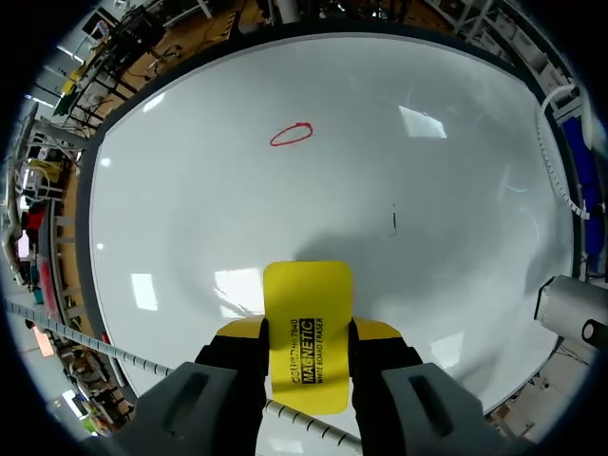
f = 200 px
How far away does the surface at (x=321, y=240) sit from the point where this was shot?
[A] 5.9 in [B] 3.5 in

A

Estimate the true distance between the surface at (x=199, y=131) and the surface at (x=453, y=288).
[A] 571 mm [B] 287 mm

B

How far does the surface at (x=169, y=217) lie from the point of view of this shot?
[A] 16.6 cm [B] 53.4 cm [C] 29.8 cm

A

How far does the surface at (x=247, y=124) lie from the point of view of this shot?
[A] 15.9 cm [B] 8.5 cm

A

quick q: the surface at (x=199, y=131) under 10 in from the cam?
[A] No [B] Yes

B

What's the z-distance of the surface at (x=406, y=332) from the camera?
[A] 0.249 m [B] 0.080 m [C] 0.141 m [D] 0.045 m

C

